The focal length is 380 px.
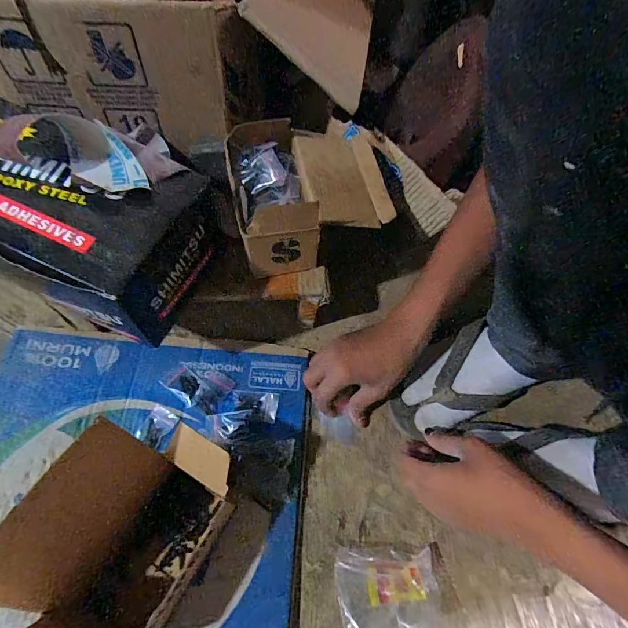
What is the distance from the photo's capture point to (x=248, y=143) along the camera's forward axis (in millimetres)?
407

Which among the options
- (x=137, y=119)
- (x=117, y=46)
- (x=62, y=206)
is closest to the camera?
(x=62, y=206)

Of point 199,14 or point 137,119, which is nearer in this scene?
point 199,14

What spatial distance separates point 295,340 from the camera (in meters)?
0.472

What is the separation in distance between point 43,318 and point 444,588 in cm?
53.5

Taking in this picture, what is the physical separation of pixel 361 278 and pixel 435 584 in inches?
13.15

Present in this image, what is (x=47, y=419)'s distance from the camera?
1.304 ft

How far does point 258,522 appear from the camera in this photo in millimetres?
367

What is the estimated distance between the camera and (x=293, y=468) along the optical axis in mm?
399

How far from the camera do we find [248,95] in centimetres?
38.8

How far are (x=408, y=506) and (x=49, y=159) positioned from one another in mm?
464

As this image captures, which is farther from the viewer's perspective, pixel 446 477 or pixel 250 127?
pixel 250 127

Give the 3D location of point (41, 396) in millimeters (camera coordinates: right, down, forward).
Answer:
(-295, 90, 408)

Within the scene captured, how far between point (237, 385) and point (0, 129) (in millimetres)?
317

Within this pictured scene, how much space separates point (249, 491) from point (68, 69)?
43.5 centimetres

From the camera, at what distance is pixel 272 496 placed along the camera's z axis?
0.381 m

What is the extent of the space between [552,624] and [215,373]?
0.416 meters

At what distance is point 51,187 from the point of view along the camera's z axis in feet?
1.023

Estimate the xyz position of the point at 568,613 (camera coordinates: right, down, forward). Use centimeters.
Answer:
(24.3, 28.7, 35.8)

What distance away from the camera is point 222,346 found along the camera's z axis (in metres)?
0.456

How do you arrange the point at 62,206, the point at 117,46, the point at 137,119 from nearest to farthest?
the point at 62,206 < the point at 117,46 < the point at 137,119

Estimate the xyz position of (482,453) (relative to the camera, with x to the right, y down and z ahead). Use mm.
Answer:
(152, 127, 342)

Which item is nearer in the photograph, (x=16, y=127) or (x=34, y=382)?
(x=16, y=127)
